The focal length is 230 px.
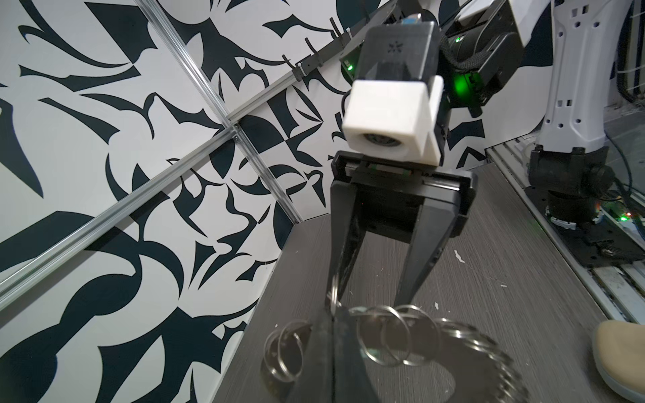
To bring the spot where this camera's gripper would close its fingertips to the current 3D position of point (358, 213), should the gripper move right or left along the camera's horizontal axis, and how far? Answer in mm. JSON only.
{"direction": "right", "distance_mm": 23}

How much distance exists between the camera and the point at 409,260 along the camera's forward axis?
0.135 meters

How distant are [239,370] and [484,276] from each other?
566mm

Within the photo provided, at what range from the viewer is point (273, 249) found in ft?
2.770

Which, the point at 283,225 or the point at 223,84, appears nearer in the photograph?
the point at 223,84

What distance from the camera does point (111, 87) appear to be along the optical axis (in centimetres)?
52.7

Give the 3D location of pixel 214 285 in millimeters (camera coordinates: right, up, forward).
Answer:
(-320, -238, 617)

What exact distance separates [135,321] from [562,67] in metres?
0.843

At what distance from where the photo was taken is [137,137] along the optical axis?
1.795 ft

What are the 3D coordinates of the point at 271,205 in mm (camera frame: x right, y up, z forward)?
(-236, -47, 907)

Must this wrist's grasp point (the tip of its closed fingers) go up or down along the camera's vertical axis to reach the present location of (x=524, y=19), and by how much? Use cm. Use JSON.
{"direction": "up", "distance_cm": 22.2}

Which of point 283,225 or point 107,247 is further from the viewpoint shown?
point 283,225

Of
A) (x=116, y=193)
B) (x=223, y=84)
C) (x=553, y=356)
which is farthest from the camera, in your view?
(x=223, y=84)

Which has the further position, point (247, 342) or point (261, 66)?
point (261, 66)

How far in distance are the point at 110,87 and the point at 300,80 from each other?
0.463 metres

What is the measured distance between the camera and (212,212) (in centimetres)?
67.4

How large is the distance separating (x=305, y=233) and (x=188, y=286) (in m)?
0.395

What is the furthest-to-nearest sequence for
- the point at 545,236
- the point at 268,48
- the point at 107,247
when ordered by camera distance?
1. the point at 268,48
2. the point at 107,247
3. the point at 545,236

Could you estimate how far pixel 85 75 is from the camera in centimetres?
49.0

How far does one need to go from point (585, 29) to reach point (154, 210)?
32.54 inches

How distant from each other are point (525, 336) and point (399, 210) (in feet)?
1.088

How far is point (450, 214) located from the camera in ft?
0.452

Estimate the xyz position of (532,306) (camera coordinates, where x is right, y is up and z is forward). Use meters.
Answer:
(0.310, -0.165, 0.347)

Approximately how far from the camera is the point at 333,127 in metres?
0.748

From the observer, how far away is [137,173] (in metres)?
0.528

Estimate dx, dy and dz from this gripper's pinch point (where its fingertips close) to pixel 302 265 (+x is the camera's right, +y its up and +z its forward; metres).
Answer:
(-0.086, -0.162, 0.609)

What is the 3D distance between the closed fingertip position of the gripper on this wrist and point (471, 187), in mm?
118
